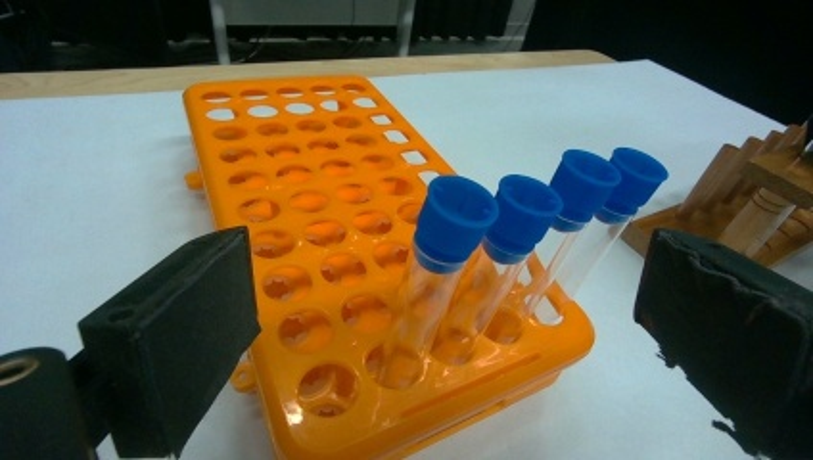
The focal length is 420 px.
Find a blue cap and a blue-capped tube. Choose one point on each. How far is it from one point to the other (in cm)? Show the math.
Blue cap: pixel (530, 202), depth ≈ 10.4 cm
Blue-capped tube: pixel (459, 211), depth ≈ 9.4 cm
Gap in the image plane ≈ 1.9 cm
Depth gap = 10.4 − 9.4 = 1.0 cm
Straight-line distance = √(gap in the image plane² + depth gap²) = √(1.9² + 1.0²) = 2.1 cm
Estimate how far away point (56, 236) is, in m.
0.21
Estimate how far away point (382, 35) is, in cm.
224.0
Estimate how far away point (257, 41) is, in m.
1.99
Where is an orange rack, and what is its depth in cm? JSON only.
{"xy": [321, 167], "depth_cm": 21.8}
